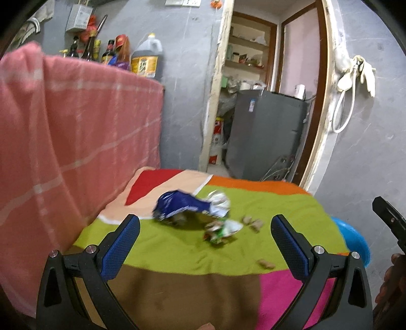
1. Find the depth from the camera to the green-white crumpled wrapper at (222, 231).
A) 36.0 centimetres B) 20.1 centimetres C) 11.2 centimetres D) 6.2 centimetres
B
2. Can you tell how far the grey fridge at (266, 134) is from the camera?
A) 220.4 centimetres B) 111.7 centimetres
B
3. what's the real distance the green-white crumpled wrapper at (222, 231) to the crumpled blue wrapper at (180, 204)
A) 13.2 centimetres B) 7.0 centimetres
B
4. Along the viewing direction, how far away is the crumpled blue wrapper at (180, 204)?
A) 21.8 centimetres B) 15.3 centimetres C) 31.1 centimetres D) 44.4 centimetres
A
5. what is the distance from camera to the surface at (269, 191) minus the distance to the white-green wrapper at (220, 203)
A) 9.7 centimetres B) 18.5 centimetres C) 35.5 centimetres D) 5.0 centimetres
A
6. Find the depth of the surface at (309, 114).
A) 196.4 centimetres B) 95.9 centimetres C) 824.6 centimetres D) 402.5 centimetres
B
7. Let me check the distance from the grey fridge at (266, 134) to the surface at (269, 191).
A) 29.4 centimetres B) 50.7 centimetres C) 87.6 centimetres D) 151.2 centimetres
C
